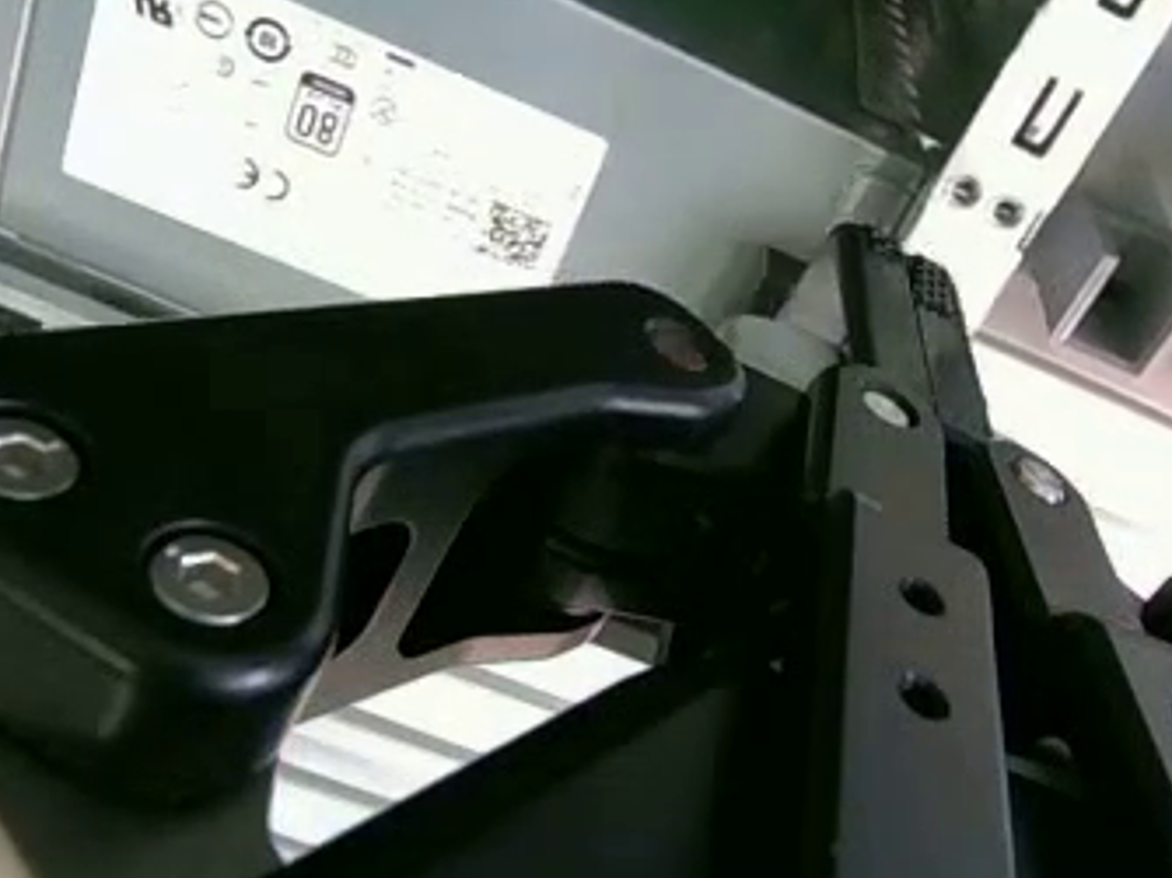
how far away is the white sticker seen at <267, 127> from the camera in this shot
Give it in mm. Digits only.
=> 213
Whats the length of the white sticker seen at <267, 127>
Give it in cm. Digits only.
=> 8
